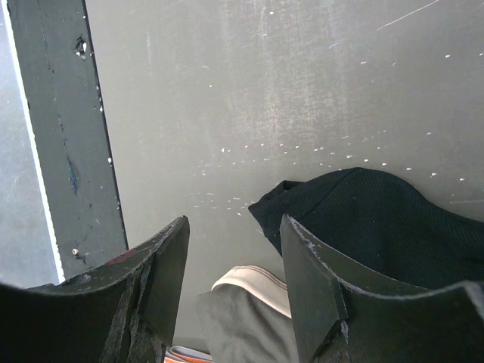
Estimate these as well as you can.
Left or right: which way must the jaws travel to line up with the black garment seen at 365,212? Looks like right.
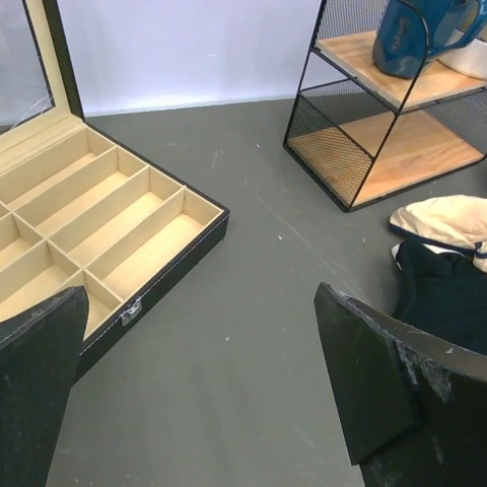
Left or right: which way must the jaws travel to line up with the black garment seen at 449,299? Looks like right.
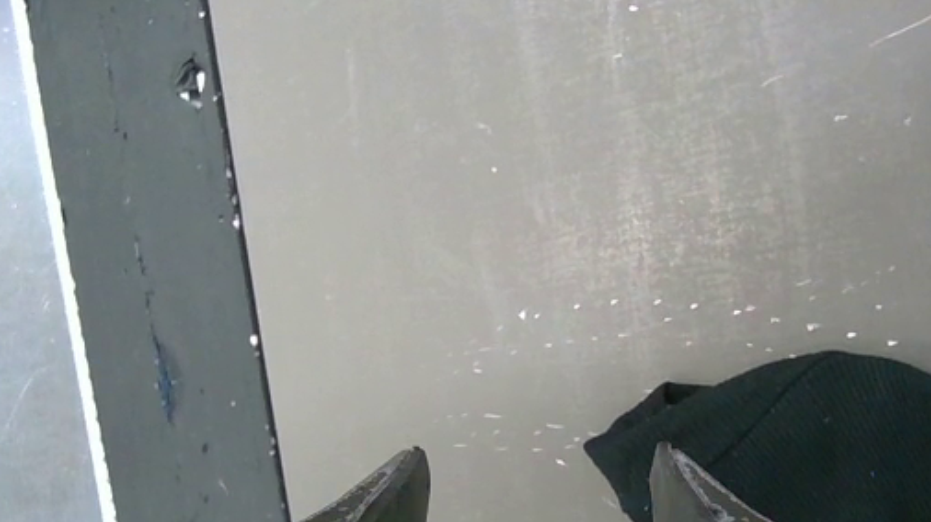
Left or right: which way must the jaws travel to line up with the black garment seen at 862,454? Looks like right.
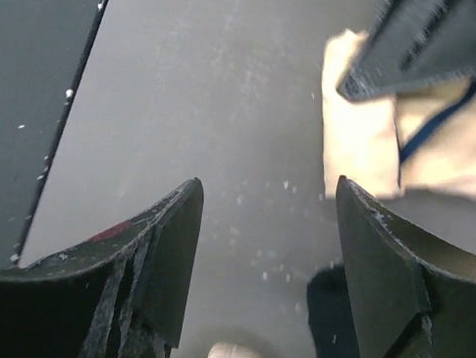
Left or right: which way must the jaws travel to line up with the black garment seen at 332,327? Looks like right.
